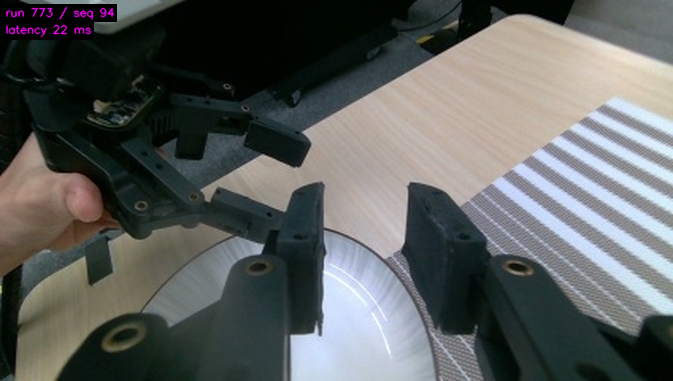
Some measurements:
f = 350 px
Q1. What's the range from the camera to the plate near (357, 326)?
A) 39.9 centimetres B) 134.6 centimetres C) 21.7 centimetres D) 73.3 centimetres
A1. C) 21.7 centimetres

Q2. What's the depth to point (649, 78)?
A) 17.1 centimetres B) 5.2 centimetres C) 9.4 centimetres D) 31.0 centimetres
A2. D) 31.0 centimetres

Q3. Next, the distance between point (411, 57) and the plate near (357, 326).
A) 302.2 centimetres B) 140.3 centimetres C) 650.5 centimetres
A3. B) 140.3 centimetres

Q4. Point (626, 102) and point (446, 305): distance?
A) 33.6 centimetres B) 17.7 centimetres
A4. A) 33.6 centimetres

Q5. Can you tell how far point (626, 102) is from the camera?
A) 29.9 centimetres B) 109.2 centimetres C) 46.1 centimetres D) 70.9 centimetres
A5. A) 29.9 centimetres

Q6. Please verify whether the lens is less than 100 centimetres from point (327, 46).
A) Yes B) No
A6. B) No

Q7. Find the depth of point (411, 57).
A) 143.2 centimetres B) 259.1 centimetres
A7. A) 143.2 centimetres

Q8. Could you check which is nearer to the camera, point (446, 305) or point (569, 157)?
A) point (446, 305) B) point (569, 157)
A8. A) point (446, 305)

